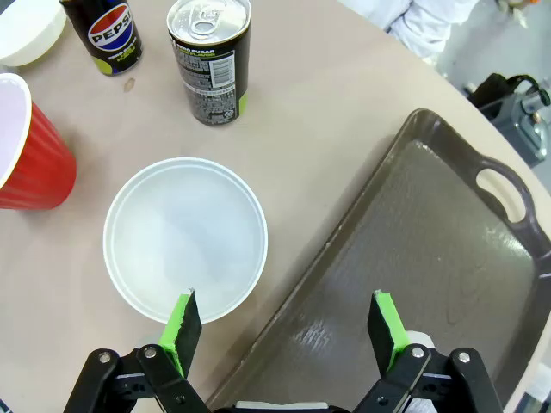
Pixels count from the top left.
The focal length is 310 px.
The segment joining the surface at [126, 348] and the grey-blue bowl near [186, 237] has a length of 10.9 centimeters.
The camera sees the grey-blue bowl near [186, 237] at a depth of 24.5 centimeters.
The scene depth at the surface at [190, 377] is 22.6 centimeters.
